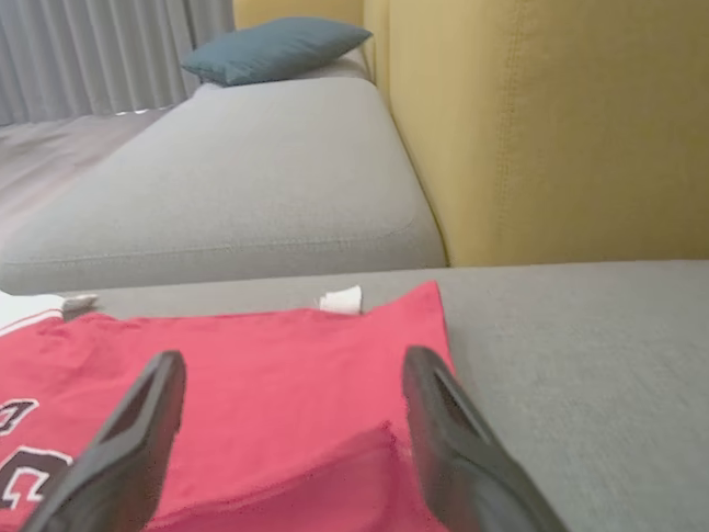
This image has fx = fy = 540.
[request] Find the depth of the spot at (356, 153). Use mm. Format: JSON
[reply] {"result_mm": 820}
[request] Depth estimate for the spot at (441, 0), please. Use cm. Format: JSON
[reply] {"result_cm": 70.2}
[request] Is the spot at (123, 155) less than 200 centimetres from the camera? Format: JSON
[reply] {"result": true}
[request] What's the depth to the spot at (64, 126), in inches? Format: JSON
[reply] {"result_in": 134.6}
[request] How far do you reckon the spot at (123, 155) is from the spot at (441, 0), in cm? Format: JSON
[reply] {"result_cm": 55.6}
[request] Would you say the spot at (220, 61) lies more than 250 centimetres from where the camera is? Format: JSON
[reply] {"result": false}
